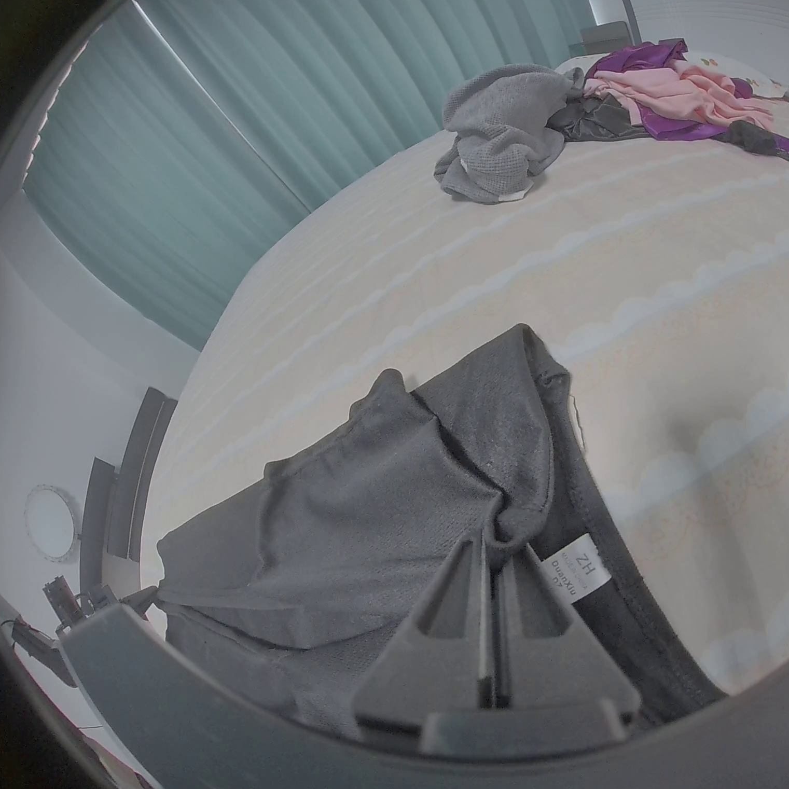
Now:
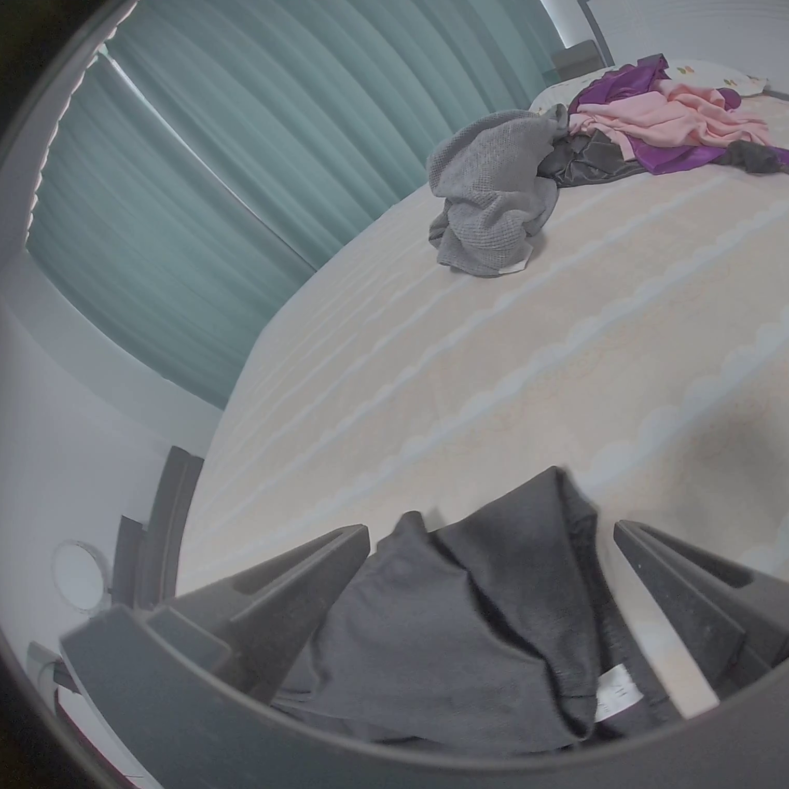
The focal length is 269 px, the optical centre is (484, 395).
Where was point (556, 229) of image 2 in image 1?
[557, 171]
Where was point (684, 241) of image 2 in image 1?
[673, 188]
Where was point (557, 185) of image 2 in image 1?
[565, 139]
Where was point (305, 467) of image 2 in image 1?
[286, 371]
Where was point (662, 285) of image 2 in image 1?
[647, 214]
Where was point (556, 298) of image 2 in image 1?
[549, 219]
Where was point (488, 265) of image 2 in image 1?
[489, 190]
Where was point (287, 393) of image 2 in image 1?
[274, 313]
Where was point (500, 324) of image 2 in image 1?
[494, 237]
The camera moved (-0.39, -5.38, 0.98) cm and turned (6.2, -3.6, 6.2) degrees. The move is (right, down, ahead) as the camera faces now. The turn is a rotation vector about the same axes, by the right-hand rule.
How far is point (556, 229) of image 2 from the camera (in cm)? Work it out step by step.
In image 1: (557, 171)
Lens distortion: too large to triangulate
Depth ≈ 24.6 cm
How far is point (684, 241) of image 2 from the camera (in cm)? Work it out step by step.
In image 1: (673, 188)
Lens distortion: too large to triangulate
Depth ≈ 15.9 cm
